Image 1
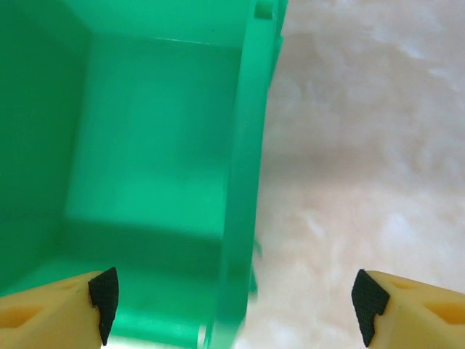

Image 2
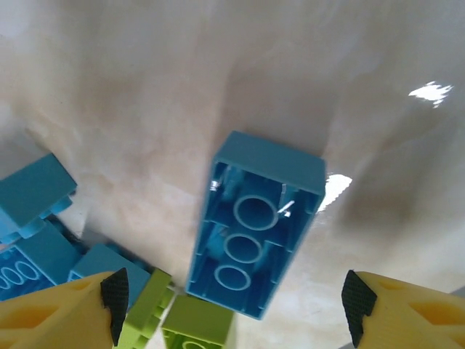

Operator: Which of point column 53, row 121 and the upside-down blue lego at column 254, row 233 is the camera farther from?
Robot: point column 53, row 121
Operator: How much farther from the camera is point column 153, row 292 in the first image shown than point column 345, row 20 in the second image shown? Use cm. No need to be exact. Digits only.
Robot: 8
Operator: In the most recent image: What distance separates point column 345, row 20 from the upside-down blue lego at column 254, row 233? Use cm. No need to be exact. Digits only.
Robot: 7
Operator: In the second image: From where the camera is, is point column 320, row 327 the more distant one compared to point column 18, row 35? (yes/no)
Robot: yes
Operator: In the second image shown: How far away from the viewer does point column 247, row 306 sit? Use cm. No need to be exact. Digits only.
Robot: 11
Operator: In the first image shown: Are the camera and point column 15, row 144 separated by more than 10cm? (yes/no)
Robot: yes
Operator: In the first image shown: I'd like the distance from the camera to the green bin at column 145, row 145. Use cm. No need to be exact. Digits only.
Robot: 18
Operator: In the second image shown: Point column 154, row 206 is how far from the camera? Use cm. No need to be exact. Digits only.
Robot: 13
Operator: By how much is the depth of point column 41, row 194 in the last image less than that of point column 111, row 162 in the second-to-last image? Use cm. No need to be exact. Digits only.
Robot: 6
